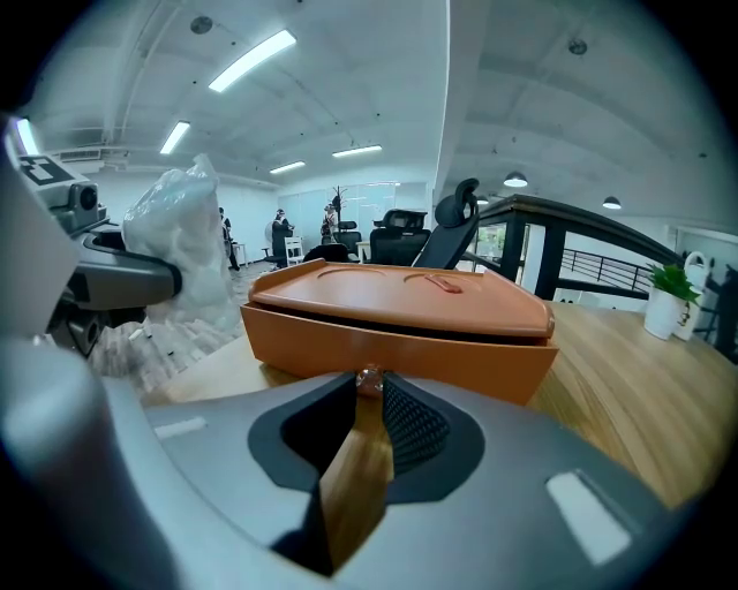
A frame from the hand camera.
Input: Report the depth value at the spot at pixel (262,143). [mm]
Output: 3494mm
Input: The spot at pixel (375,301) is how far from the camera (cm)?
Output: 13.3cm
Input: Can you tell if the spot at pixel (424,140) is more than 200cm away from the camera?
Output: Yes
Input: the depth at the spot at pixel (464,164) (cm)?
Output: 417.1cm
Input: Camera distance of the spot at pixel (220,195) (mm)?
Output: 3870mm
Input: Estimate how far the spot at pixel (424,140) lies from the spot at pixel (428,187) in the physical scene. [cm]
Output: 128.1cm
